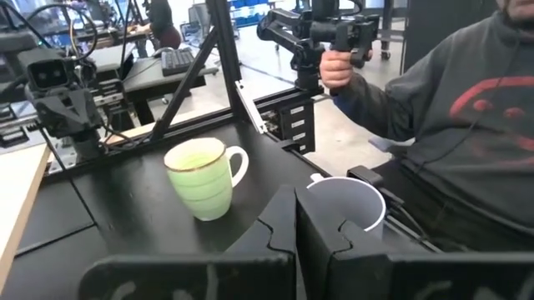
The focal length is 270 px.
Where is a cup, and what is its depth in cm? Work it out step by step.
Pixel: (204, 182)
Edge pixels: (164, 157), (232, 189)
Apparent size = sqrt((232 - 164)^2 + (189 - 157)^2) = 75 px
Physical size ≈ 10.4 cm
Depth = focal length * physical size / apparent size = 270 * 10.4 / 75 = 37.4 cm
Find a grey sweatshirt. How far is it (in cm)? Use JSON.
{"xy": [456, 104], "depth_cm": 68.7}
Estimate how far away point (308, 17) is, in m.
0.722
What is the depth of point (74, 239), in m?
0.409
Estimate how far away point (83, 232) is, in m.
0.419
